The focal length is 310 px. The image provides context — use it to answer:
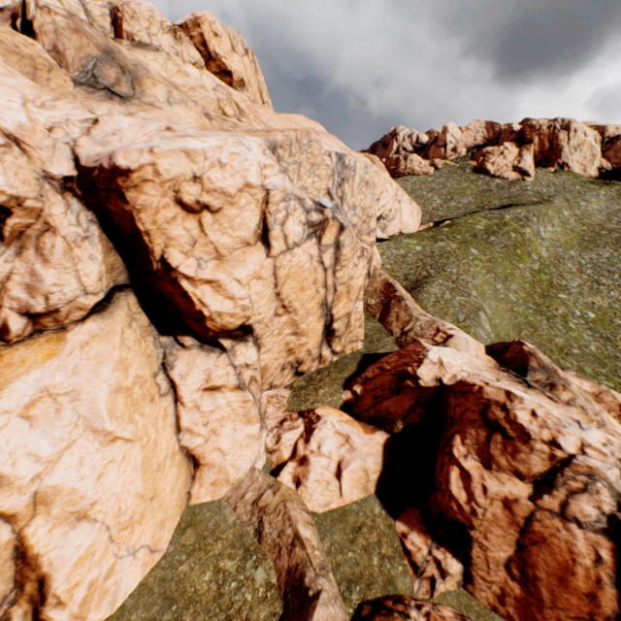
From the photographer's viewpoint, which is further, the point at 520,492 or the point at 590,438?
the point at 590,438

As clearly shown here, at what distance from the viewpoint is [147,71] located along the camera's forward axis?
789 inches

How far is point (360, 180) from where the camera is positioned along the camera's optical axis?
21375 millimetres

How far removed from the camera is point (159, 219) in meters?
13.0

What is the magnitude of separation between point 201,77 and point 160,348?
2339 centimetres

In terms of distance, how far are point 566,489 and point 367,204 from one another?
1882cm

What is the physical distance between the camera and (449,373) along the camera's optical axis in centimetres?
2048

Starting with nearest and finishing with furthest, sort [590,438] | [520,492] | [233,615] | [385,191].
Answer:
[233,615]
[520,492]
[590,438]
[385,191]

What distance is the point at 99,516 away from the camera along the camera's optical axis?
11.0 m

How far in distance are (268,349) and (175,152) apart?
1073 cm

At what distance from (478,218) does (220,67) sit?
39.2 metres

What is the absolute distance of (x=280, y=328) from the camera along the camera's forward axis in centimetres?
1833

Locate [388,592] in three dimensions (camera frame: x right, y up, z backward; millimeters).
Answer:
(3133, -11305, -12453)

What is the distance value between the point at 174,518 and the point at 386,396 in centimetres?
1297

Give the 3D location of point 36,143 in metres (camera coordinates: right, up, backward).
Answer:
(-11.38, 6.95, -12.89)

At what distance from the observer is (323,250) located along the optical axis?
18391 mm

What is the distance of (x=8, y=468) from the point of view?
9938 mm

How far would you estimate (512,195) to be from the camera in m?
63.5

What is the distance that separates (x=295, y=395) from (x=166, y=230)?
12.9m

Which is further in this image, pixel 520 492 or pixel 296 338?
pixel 296 338

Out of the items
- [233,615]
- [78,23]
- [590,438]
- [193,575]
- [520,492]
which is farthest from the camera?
[78,23]

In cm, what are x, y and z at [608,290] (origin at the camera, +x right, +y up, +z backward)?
(3820, 255, -3975)

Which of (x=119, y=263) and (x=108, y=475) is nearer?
(x=108, y=475)
